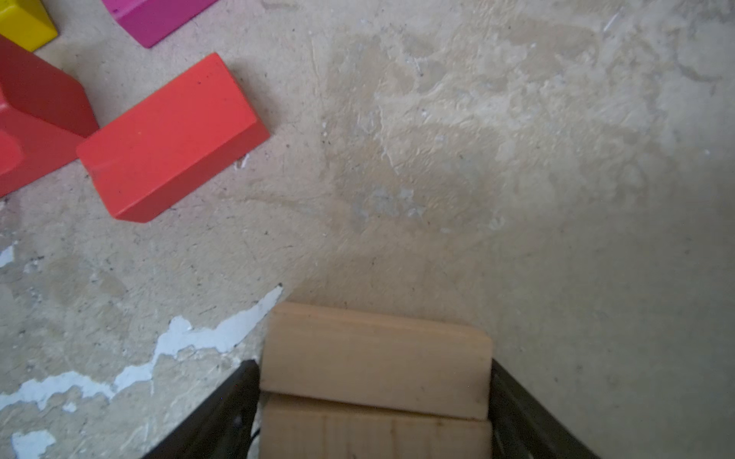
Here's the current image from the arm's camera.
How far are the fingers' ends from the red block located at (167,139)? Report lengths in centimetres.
10.7 cm.
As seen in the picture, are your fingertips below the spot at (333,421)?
No.
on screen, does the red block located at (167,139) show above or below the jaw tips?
Above.
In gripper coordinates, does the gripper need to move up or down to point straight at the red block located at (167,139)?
Up.
